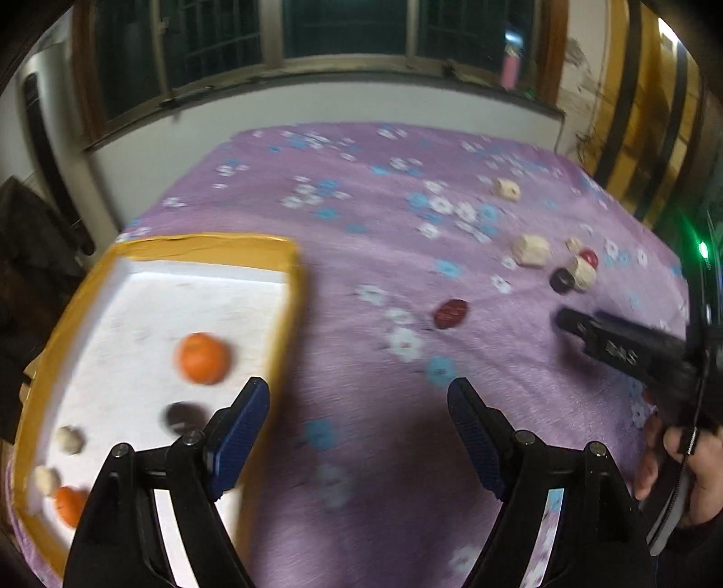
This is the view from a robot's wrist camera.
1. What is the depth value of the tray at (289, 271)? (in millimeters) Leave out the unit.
168
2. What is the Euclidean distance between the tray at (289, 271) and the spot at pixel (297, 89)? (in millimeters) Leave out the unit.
1144
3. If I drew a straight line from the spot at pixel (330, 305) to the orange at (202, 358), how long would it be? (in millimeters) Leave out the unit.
96
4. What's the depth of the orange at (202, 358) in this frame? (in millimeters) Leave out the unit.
144
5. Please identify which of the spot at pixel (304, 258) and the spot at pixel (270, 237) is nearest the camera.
spot at pixel (270, 237)
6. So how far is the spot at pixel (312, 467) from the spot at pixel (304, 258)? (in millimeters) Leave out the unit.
165
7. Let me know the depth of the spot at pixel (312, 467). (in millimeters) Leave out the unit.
131
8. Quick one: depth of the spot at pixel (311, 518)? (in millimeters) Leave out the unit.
112
